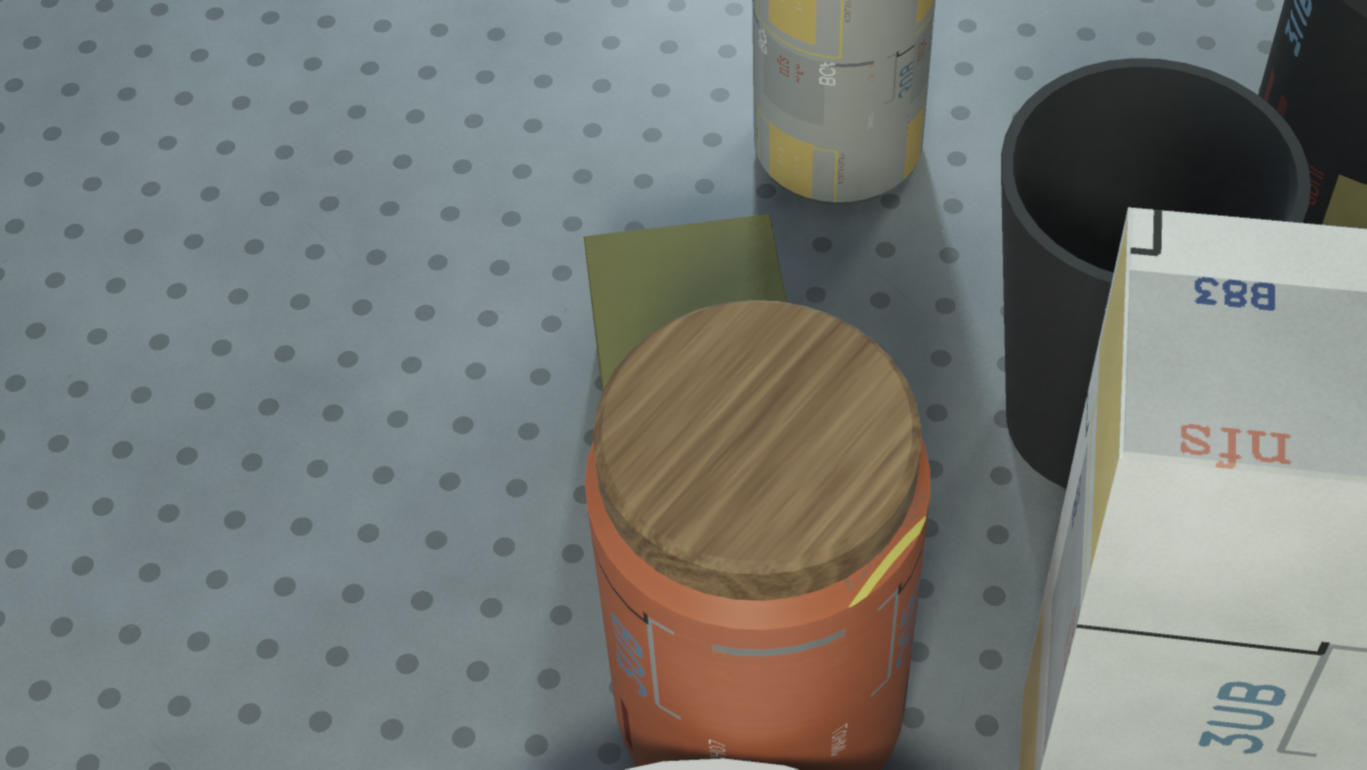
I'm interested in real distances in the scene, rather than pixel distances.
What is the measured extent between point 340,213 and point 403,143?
0.034m

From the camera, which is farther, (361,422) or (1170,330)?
(361,422)

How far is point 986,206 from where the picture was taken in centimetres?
64.1

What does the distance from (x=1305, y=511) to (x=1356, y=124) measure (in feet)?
0.845

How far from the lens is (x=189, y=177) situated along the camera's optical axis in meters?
0.659

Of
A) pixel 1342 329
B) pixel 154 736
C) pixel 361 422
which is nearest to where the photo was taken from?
pixel 1342 329

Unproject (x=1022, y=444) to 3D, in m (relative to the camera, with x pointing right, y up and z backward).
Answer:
(0.095, -0.017, -0.581)

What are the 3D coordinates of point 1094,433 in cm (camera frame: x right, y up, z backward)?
(8.1, -1.0, -41.0)

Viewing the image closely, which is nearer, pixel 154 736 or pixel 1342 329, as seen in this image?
pixel 1342 329

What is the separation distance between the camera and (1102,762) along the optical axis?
452mm

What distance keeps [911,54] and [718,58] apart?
0.102m

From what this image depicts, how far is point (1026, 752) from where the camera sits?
1.673ft

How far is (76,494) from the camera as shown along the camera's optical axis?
0.592 metres

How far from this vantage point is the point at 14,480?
0.596 m

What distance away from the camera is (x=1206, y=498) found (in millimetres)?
361

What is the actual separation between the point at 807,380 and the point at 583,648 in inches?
5.66

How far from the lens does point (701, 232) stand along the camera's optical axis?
57.2cm

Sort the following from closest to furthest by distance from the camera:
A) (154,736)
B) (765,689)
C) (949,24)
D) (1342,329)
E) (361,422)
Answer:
(1342,329) → (765,689) → (154,736) → (361,422) → (949,24)

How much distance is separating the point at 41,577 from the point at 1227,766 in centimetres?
32.4

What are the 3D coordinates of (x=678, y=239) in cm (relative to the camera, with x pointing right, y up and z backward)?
(-0.1, 4.0, -57.1)

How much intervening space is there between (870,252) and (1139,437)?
0.281 metres

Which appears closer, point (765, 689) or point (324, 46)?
point (765, 689)

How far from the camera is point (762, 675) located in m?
0.452
